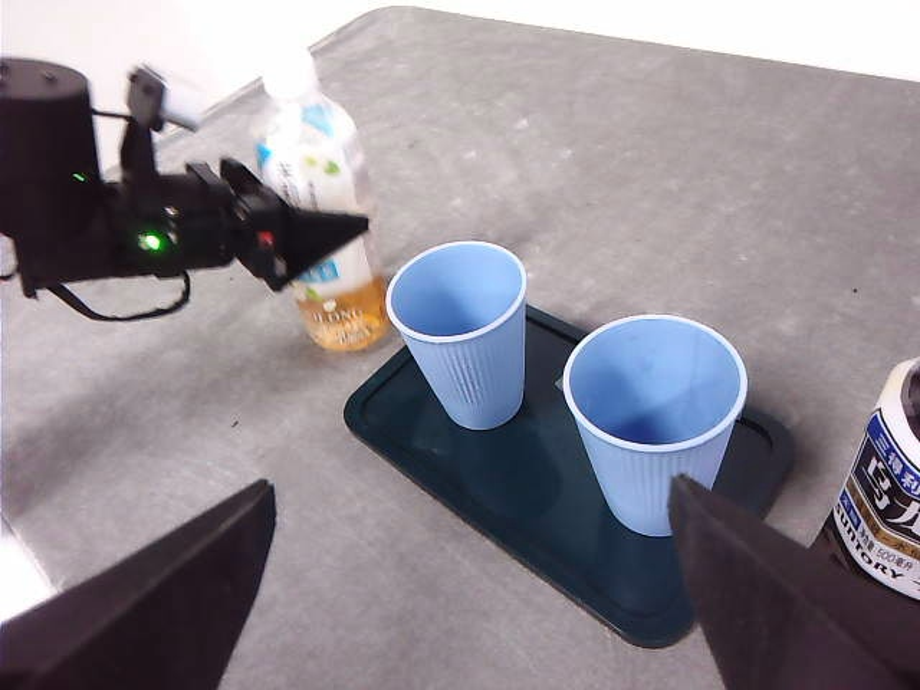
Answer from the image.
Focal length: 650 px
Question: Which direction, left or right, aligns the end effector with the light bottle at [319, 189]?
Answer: left

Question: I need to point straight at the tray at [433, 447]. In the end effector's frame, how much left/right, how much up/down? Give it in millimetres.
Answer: left: 26 millimetres; down: 153 millimetres

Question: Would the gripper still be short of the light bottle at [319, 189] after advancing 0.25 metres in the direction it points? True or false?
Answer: true

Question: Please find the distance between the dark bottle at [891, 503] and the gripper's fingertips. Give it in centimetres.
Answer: 16.5 centimetres

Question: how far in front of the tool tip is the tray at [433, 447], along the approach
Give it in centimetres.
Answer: 27.9 centimetres

